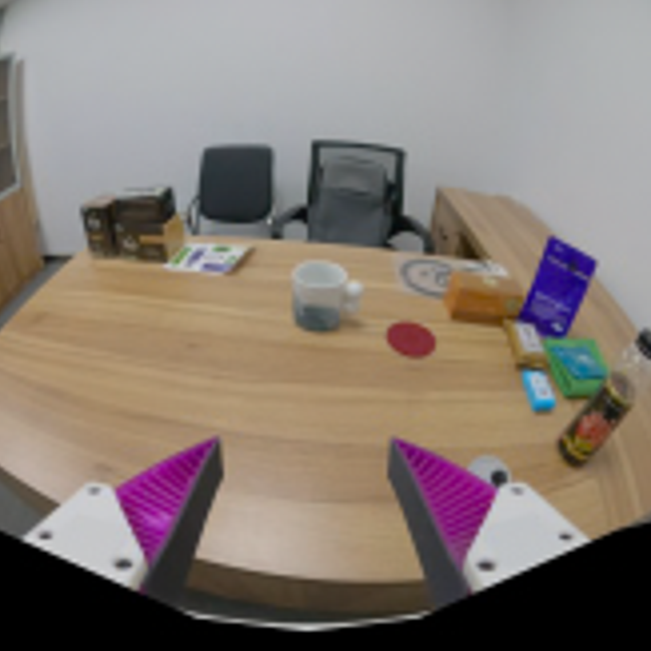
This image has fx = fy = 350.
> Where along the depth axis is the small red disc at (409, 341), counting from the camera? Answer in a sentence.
It's about 0.60 m away.
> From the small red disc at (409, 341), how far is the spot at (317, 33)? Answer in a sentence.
I'd say 1.70 m.
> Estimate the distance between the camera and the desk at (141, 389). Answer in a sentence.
I'd estimate 0.47 m.
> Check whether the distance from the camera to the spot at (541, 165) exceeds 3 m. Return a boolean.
False
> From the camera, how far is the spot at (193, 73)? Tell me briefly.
1.45 m, roughly.
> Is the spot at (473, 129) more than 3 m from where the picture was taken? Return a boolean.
False
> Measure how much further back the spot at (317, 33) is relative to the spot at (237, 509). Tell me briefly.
Roughly 0.97 m farther from the camera.
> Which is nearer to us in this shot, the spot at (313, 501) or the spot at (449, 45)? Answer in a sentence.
The spot at (313, 501) is nearer.
